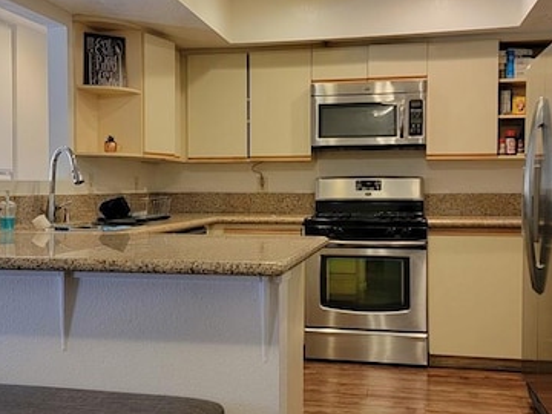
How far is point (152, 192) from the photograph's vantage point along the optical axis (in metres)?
4.75

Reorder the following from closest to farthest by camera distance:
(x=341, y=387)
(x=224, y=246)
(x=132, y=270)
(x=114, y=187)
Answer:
1. (x=132, y=270)
2. (x=224, y=246)
3. (x=341, y=387)
4. (x=114, y=187)

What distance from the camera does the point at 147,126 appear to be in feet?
12.6

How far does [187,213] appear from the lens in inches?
184

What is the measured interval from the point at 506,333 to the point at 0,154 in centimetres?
411

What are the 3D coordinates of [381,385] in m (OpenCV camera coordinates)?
(0.58, 0.99, 3.51)

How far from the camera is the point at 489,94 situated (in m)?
4.08

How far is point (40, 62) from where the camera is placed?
5701mm

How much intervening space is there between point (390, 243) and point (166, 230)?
1413 millimetres

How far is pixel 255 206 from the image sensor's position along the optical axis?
4678 millimetres

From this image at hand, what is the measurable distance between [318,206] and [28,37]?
10.1 ft

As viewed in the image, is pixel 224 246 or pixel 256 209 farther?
pixel 256 209

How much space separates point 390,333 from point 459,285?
51 centimetres

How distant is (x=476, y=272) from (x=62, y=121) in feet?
8.57

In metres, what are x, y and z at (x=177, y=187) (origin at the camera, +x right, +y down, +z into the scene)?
(-0.77, -0.15, 4.80)

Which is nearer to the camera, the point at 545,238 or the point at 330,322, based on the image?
the point at 545,238

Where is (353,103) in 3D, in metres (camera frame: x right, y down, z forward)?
(0.51, -0.69, 4.14)

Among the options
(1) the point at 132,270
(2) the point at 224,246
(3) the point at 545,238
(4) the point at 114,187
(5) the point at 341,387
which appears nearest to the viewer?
(1) the point at 132,270

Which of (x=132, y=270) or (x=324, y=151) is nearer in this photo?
(x=132, y=270)

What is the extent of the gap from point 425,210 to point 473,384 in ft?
4.23

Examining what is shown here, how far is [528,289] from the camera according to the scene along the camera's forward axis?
3.06m

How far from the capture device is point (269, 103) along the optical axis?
4.35 metres

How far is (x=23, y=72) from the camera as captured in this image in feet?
17.8
